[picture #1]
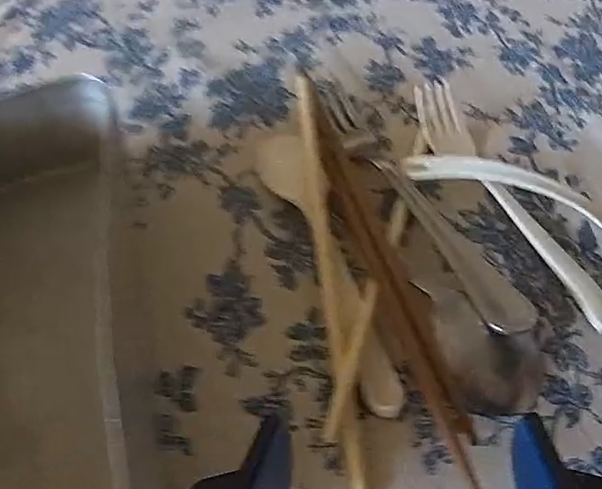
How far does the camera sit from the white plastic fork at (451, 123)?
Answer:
about 28.8 centimetres
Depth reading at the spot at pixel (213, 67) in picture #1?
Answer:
about 33.2 centimetres
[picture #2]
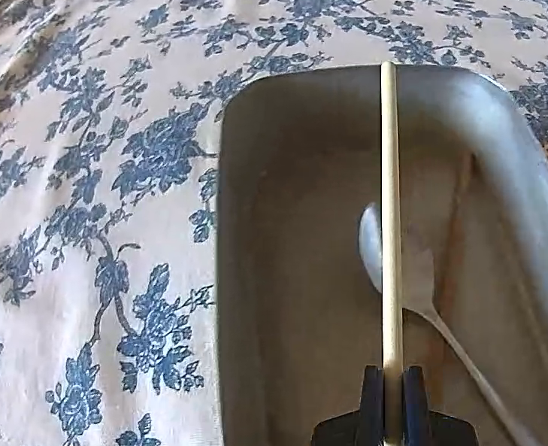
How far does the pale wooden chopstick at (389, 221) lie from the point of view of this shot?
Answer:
about 13.3 centimetres
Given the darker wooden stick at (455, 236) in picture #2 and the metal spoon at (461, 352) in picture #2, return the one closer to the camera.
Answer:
the metal spoon
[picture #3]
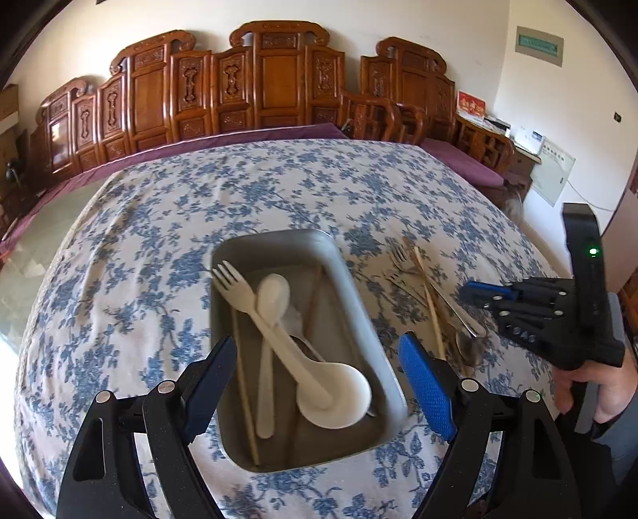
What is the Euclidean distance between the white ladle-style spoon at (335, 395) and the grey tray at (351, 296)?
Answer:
about 8.8 centimetres
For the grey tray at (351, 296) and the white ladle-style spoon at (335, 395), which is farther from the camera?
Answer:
the grey tray
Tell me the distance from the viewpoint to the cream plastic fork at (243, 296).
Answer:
about 21.1 centimetres
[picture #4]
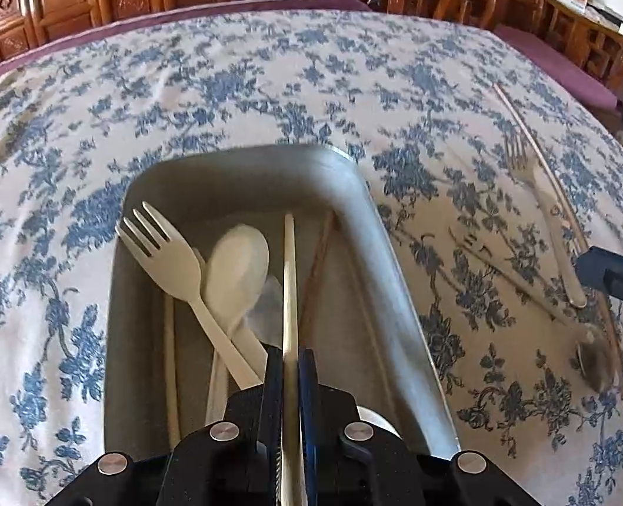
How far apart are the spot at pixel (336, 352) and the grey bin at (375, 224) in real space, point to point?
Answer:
about 6.8 centimetres
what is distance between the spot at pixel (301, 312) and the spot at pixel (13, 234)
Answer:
about 23.4 centimetres
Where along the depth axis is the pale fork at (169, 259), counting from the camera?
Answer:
about 16.2 centimetres
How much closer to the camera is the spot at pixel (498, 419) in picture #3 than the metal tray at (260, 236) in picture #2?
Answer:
15.5 centimetres
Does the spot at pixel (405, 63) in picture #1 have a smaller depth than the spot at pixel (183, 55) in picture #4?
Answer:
yes
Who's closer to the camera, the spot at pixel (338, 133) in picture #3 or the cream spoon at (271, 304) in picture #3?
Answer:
the cream spoon at (271, 304) in picture #3
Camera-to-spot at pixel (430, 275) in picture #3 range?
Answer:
about 30.0 centimetres
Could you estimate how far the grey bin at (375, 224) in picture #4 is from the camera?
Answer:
about 16.9 centimetres
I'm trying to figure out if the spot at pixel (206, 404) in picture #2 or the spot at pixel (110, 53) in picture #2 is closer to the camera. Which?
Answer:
the spot at pixel (206, 404) in picture #2
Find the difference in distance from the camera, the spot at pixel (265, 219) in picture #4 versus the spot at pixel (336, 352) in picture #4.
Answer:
about 4.6 centimetres
